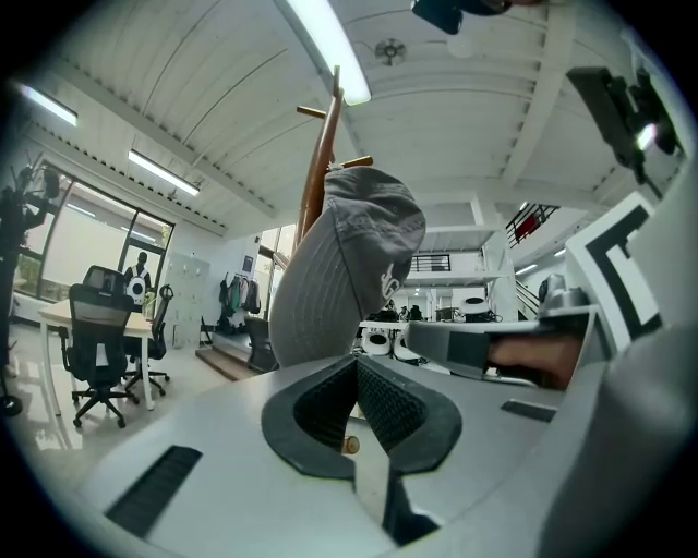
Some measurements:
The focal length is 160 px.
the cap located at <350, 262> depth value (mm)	124
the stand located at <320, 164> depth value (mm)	221
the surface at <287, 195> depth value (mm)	2416
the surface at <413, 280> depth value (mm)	1516
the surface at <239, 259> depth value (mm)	3912
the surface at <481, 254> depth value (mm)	1540
